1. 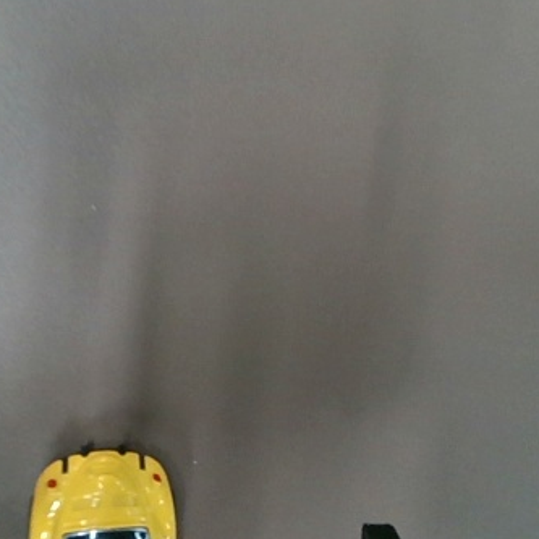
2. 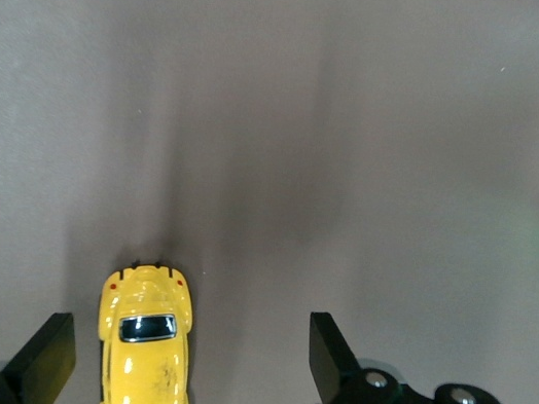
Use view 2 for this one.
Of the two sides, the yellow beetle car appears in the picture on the left.
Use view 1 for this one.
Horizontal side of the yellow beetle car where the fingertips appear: right
